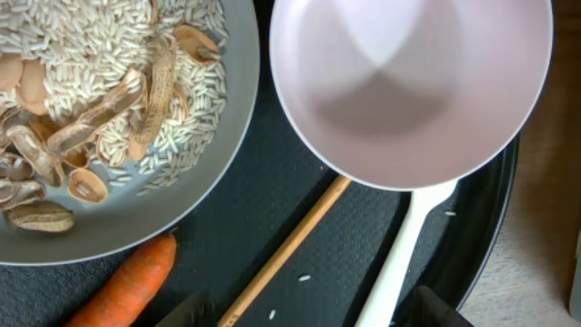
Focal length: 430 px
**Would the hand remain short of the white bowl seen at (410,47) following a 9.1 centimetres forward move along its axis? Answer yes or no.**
Yes

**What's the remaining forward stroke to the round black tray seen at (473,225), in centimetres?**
14.2 centimetres

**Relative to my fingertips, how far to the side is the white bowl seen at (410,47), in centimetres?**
4.9 centimetres to the right

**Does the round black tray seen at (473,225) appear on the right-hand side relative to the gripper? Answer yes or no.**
Yes

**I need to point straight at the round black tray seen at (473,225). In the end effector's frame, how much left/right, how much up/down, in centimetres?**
9.5 centimetres to the right and 7.6 centimetres down

